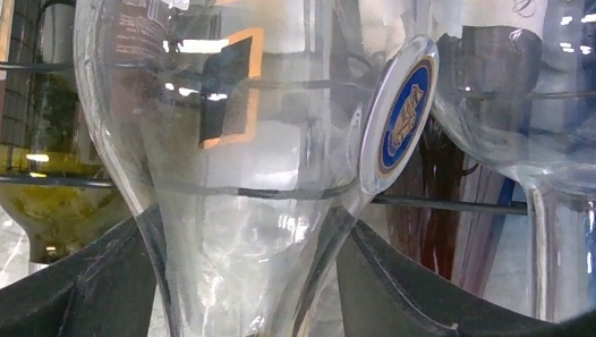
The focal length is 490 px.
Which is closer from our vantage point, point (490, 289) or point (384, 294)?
point (384, 294)

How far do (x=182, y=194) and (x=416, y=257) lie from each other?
0.512ft

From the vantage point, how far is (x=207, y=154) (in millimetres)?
109

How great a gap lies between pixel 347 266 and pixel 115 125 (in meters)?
0.065

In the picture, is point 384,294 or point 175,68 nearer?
point 384,294

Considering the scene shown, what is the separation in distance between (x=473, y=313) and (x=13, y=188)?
0.201 m

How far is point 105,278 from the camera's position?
93mm

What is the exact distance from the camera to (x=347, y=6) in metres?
0.104

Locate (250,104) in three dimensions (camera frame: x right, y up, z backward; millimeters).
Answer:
(-10, 14, -106)

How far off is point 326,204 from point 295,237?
0.011m

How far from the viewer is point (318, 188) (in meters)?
0.111

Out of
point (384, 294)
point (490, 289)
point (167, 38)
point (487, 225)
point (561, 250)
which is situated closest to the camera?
point (384, 294)

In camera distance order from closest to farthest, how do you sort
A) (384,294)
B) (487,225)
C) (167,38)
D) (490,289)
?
1. (384,294)
2. (167,38)
3. (487,225)
4. (490,289)

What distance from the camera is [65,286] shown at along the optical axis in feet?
0.272

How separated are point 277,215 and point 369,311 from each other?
2.9cm

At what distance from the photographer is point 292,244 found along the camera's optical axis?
0.377 feet

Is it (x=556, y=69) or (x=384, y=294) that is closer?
(x=384, y=294)

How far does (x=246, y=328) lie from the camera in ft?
0.384

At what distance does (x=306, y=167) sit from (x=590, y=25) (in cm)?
6.8

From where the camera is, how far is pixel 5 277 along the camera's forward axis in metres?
0.272

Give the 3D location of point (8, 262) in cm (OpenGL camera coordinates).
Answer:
(-16.7, -5.4, -27.3)

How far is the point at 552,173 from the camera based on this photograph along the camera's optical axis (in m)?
0.126

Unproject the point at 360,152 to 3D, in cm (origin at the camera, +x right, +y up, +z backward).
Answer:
(1.4, 0.4, -11.1)
